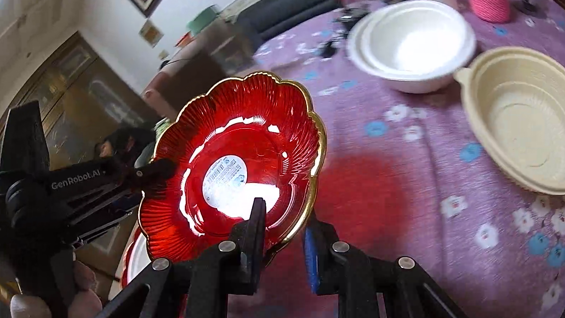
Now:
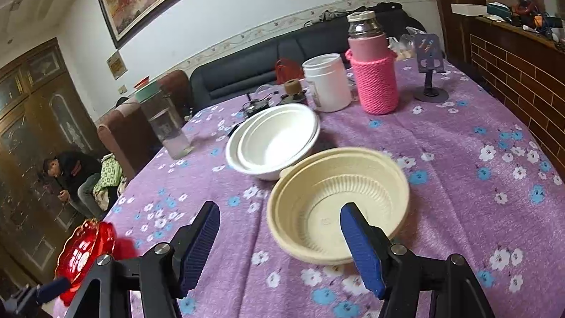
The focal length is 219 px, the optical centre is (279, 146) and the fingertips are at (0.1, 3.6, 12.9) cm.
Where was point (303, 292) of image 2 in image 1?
[520, 245]
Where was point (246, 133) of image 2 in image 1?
[370, 34]
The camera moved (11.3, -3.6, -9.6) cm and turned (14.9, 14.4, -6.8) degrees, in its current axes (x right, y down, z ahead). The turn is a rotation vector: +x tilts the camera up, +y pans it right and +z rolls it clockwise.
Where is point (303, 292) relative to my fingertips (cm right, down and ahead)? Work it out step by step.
In image 1: (520, 245)
Lens distortion: too large to triangulate
Depth by eye ≈ 17.5 cm
Right of the camera ≈ 2.3 cm
Down from the camera ≈ 14.0 cm
From the fingertips = (right, down, depth) - fingertips = (2.3, 14.0, 17.5) - (0.1, 3.6, 12.9) = (2.2, 10.4, 4.6) cm
Would closing now pinch that exact spot? no
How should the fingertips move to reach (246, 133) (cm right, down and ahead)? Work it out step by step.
In image 1: (370, 34)
Lens distortion: too large to triangulate
Depth by eye ≈ 37.1 cm
Right of the camera = (x - centre x) × depth / focal length = (246 - 279) × 37.1 / 219 = -5.6 cm
Down from the camera = (y - centre y) × depth / focal length = (133 - 146) × 37.1 / 219 = -2.2 cm
From the fingertips = (right, down, depth) - fingertips = (-5.6, -2.2, 37.1) - (0.1, 3.6, 12.9) = (-5.7, -5.8, 24.2) cm
Would closing now pinch that exact spot? no
